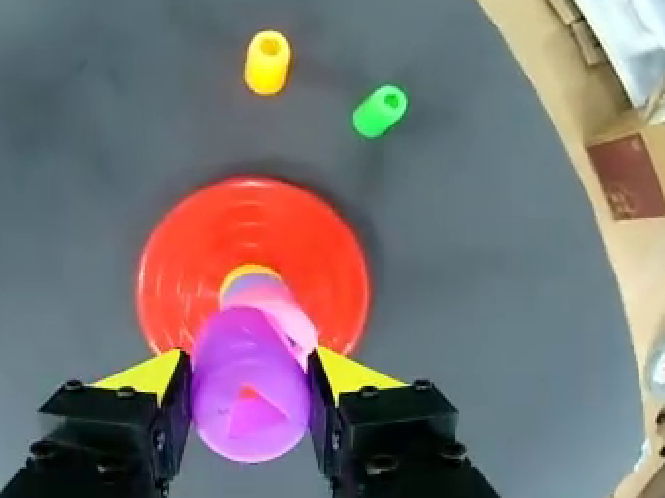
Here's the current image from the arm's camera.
Q1. Relative to the camera, is the spot at <142, 406> farther off than the spot at <214, 487>? True or false?
A1. False.

Q2. Find the distance between the spot at <467, 67> and the camera. I need it in centimetres. Round it.
A2. Approx. 33 cm.

Q3. If I drew a straight line from the spot at <214, 487> to the spot at <493, 181>, how long would it be? I need it in centimetres. Round it.
A3. Approx. 36 cm.

